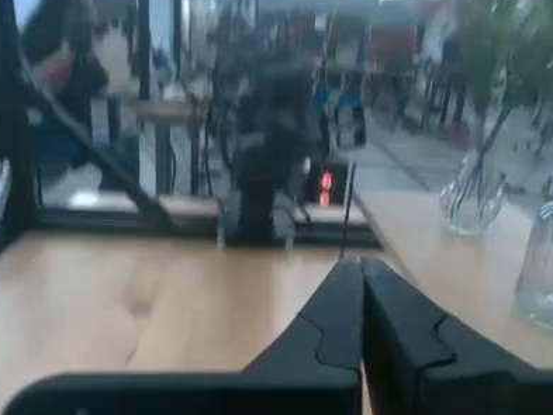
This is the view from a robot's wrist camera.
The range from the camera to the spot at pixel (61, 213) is 29.7 in.
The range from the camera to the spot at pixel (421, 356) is 2.5 in.
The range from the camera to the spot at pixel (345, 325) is 2.8 in.
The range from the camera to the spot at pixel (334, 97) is 23.0 in.
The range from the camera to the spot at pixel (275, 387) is 1.4 in.
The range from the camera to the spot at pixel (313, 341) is 2.6 in.
